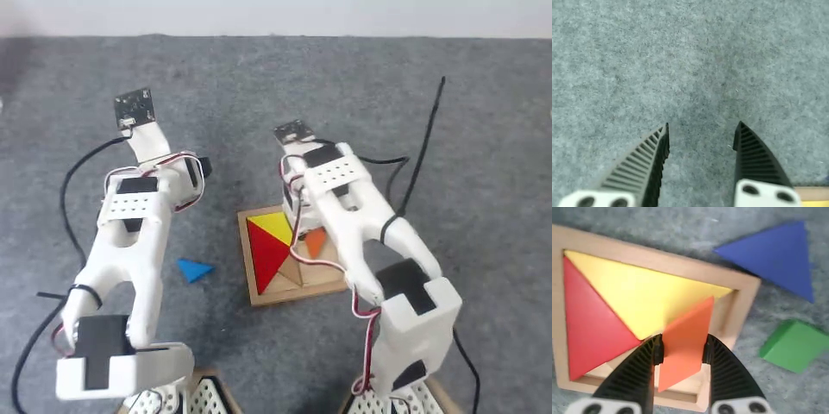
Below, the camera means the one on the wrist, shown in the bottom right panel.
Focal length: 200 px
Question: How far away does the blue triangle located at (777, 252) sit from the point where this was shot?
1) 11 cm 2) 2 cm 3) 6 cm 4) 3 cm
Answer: 1) 11 cm

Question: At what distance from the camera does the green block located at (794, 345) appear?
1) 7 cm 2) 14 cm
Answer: 2) 14 cm

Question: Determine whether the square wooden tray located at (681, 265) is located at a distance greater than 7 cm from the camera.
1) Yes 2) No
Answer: 1) Yes

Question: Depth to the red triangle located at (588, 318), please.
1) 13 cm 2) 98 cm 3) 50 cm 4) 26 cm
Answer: 1) 13 cm

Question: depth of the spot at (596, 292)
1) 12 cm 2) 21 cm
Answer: 1) 12 cm

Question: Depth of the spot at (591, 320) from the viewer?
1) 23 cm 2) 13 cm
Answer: 2) 13 cm

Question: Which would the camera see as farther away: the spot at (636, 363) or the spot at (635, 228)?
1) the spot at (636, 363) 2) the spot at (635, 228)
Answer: 2) the spot at (635, 228)

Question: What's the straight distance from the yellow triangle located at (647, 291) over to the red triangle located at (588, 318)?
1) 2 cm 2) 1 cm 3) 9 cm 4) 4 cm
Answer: 4) 4 cm

